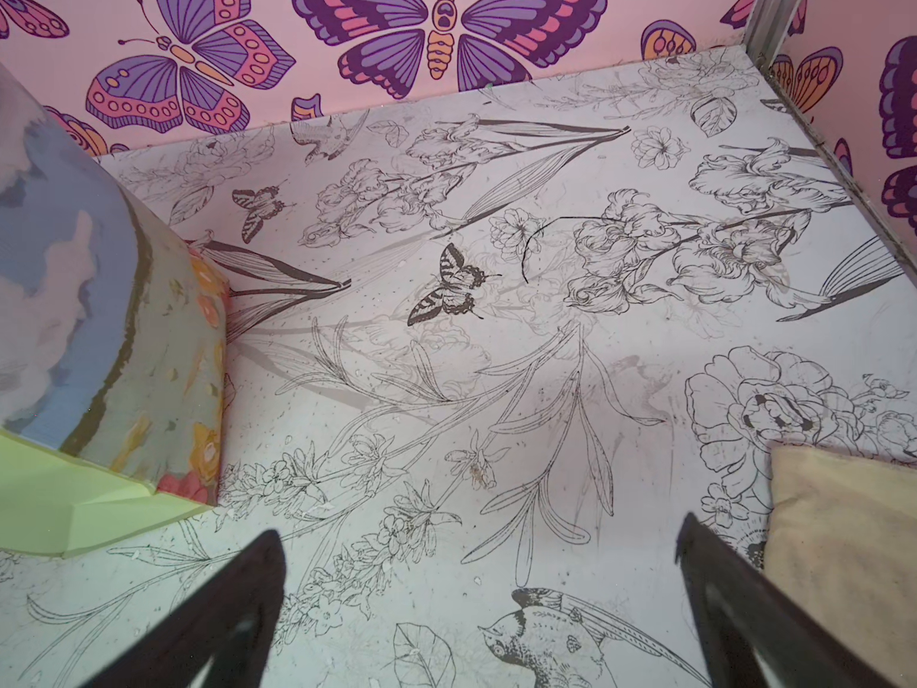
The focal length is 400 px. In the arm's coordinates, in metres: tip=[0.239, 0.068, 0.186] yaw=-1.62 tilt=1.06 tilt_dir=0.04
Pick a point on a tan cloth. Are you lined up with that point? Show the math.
Tan cloth: pixel (916, 558)
Going straight down, the gripper lands at: (532, 591)
Offset right in the image ≈ 0.208 m
Offset up in the image ≈ 0.014 m
Image right, in the arm's axes = (cos(yaw), sin(yaw)) = (cos(-1.62), sin(-1.62)) = (-0.049, -0.999)
Image up, in the arm's axes = (-sin(yaw), cos(yaw)) = (0.999, -0.049)
Move = offset right × image right + offset up × image up = 0.208 × (-0.049, -0.999) + 0.014 × (0.999, -0.049) = (0.004, -0.208) m
New position = tip + move = (0.239, 0.068) + (0.004, -0.208) = (0.243, -0.140) m
Length of the move = √(0.004² + (-0.208)²) = 0.208 m
Lined up (within 0.02 m)? 0.208 ≥ 0.02, so no
